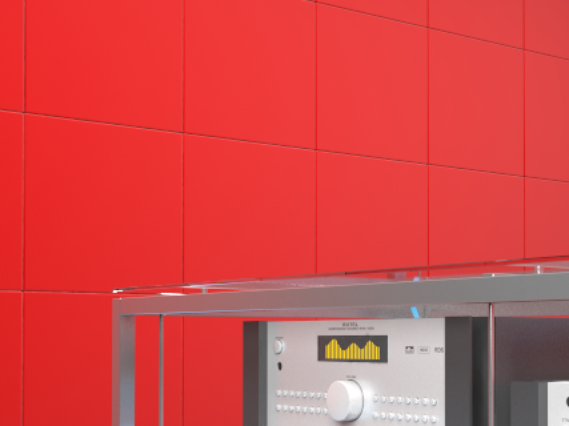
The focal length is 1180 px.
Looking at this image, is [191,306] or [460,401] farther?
[191,306]

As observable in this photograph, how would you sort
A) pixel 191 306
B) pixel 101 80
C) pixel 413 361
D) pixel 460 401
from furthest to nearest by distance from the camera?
pixel 101 80, pixel 191 306, pixel 413 361, pixel 460 401

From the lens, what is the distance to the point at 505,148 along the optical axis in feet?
14.9

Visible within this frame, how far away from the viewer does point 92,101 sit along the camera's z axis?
3.57 m

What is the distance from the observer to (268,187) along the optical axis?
153 inches

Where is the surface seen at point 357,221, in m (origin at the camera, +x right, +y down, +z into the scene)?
(0.25, 0.03, 4.09)

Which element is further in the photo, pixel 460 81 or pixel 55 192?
pixel 460 81

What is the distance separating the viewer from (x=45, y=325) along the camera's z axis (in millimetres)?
3429

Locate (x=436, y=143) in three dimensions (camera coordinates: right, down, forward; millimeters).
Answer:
(555, -256, 4324)

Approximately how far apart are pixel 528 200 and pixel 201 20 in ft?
5.00

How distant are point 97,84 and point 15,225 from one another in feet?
1.62

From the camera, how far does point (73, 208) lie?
3510 mm

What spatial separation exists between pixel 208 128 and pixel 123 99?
29 centimetres

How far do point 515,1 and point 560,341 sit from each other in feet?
11.6

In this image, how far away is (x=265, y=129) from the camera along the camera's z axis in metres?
3.91

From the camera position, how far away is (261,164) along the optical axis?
3.89 meters

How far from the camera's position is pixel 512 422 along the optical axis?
1134 mm

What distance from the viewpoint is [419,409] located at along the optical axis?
1.27 metres

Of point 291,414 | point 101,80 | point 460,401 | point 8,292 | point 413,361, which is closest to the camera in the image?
point 460,401

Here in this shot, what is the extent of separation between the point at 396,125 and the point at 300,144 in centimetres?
43

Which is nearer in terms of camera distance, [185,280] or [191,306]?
[191,306]

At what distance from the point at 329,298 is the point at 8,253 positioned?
220 cm

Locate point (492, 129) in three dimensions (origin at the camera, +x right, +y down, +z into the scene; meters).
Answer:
(0.79, -0.32, 4.49)
